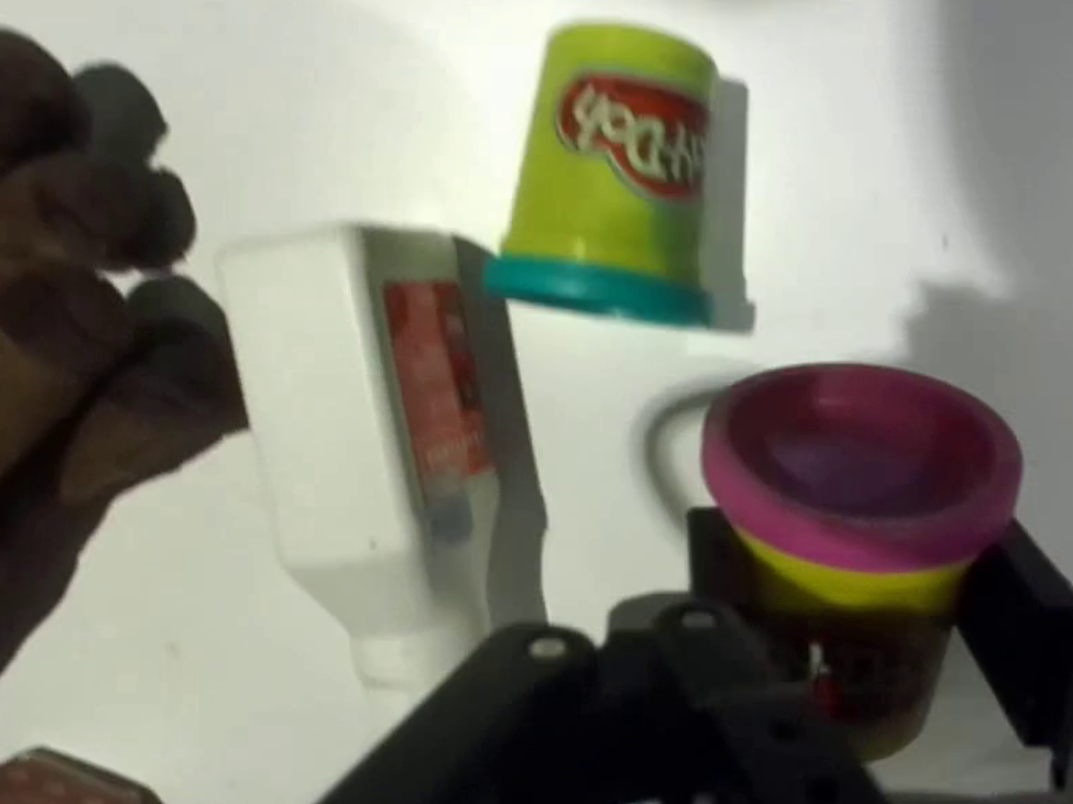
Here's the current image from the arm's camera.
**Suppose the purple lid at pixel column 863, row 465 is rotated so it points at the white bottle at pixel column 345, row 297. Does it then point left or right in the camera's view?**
left

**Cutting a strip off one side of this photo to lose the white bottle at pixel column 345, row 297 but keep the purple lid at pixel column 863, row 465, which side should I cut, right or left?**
left

